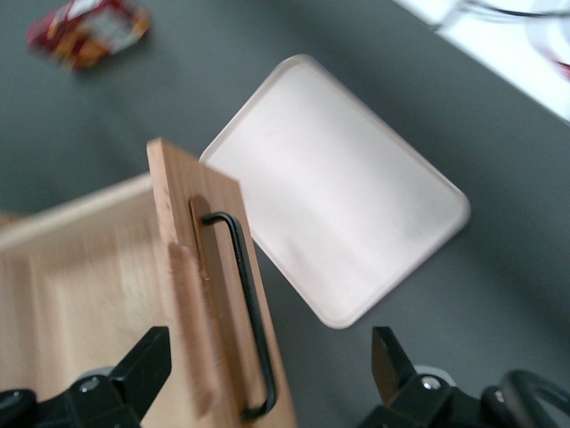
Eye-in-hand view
Work out how far the point at (22, 77) is from the handle at pixel (252, 308). (in cm) 94.9cm.
How much deeper does the point at (337, 341) sit in the image than the handle at pixel (252, 308) (cm)? 28.6cm.
How far into the scene is the point at (411, 385), counting from the camera (cm)? 9.5cm.
Checking: how far is the point at (369, 194) from the point at (337, 341) (cm)? 22.5cm.
Tell me how far into the scene the point at (358, 285) sits, measured from the camera. (in cm) 51.1cm.
Find the depth of the point at (134, 38). (in cm) 71.5cm.
